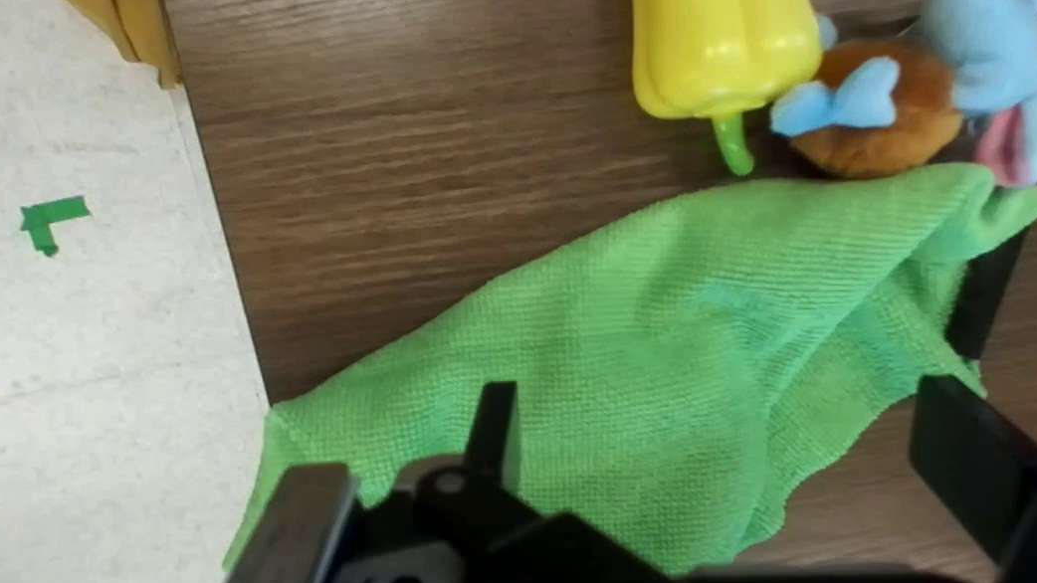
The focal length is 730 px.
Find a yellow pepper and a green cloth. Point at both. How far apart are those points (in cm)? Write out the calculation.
Yellow pepper: pixel (726, 48), depth ≈ 17.4 cm
Green cloth: pixel (713, 336), depth ≈ 19.7 cm
Offset in the image plane ≈ 6.9 cm
Depth offset = 19.7 − 17.4 = 2.3 cm
Distance = √(offset in the image plane² + depth offset²) = √(6.9² + 2.3²) = 7.3 cm
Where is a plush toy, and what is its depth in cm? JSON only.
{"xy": [868, 119], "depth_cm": 17.8}
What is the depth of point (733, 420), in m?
0.20
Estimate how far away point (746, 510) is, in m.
0.20
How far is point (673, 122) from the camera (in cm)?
21.6
